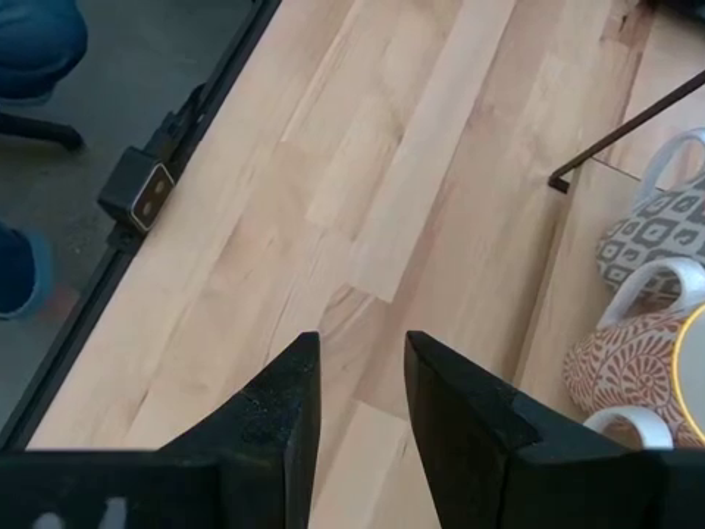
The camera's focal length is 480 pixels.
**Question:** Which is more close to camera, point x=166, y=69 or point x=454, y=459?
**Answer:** Point x=454, y=459 is in front.

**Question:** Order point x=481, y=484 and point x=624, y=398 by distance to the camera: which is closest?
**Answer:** Point x=481, y=484 is the nearer one.

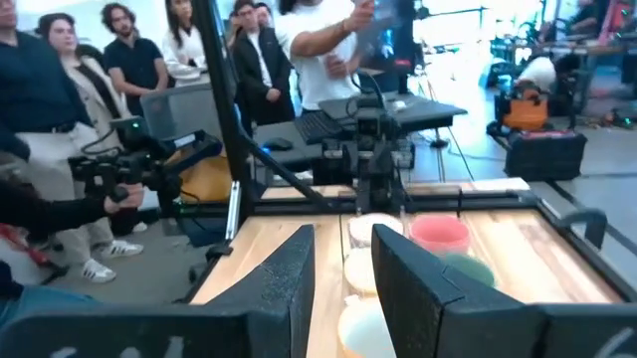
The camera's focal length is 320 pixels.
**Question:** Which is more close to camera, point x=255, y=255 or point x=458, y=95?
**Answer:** Point x=255, y=255 is in front.

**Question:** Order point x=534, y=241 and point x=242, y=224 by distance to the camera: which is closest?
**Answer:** Point x=534, y=241 is the nearer one.

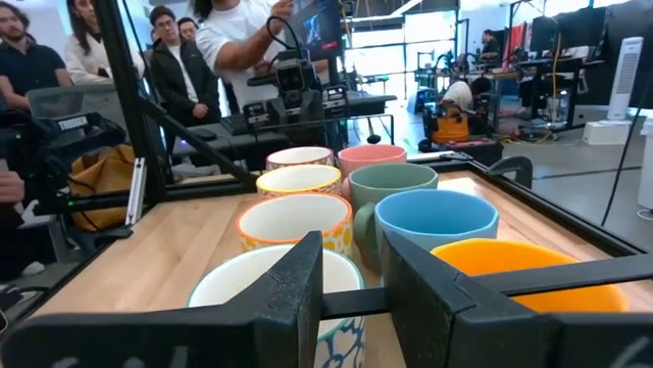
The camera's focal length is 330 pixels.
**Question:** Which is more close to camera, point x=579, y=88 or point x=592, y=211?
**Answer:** Point x=592, y=211 is in front.

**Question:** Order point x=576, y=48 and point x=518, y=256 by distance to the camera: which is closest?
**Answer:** Point x=518, y=256 is the nearer one.

